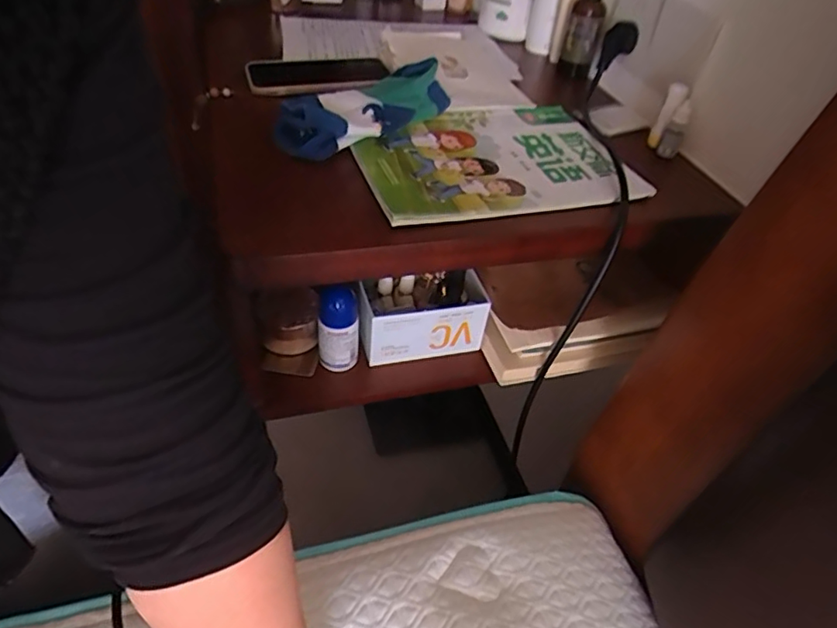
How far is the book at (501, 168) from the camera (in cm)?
57.0
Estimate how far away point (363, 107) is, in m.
0.556
